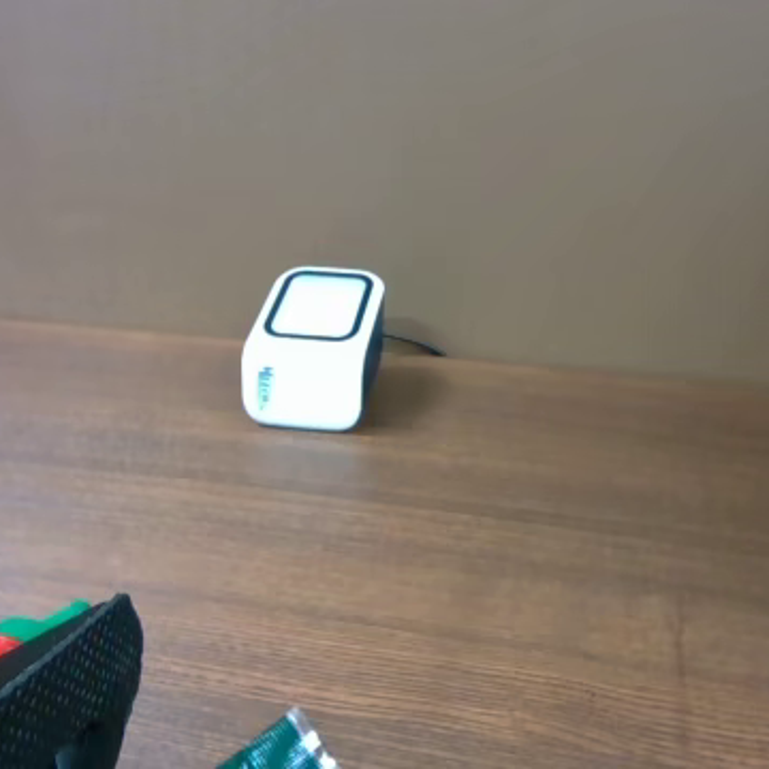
For the gripper to line up with the green-lidded jar @ (283, 738), what vertical move in the tool frame is needed?
1. 17.6 cm up
2. 17.6 cm down
2. 17.6 cm down

Relative to the gripper, how far over to the left or right is the green-lidded jar @ (283, 738)?
1. 7.8 cm left
2. 7.8 cm right
1. 7.8 cm left

i need the depth for the green-lidded jar @ (283, 738)
1. 15.7 cm
2. 27.9 cm
2. 27.9 cm

